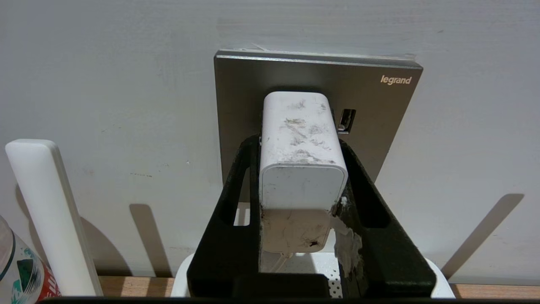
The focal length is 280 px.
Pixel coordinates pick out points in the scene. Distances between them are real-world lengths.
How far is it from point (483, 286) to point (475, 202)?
0.384 ft

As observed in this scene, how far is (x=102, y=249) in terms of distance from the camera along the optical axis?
210 mm

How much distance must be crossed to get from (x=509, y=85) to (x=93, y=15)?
0.597ft

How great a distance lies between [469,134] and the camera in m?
0.141

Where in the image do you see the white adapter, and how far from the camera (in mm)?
[300,152], 93 mm

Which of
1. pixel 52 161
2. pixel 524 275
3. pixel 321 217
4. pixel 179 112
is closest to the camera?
pixel 52 161

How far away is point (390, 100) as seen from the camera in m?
0.119

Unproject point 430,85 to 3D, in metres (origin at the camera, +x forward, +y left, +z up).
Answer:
(0.124, -0.073, 0.032)

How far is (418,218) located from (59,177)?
0.653 ft

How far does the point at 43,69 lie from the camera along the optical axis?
0.119 meters

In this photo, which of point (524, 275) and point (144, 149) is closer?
point (144, 149)

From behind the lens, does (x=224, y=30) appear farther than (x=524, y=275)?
No

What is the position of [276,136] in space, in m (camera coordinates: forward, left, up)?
(0.099, -0.002, 0.007)

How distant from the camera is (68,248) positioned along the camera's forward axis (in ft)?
0.323

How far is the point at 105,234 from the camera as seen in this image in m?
0.198

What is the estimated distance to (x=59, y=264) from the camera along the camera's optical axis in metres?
0.101

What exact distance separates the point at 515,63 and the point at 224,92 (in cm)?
12.7

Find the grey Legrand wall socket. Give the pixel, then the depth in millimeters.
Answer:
(379,109), 123 millimeters

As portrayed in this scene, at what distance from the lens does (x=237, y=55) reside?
10.8 centimetres
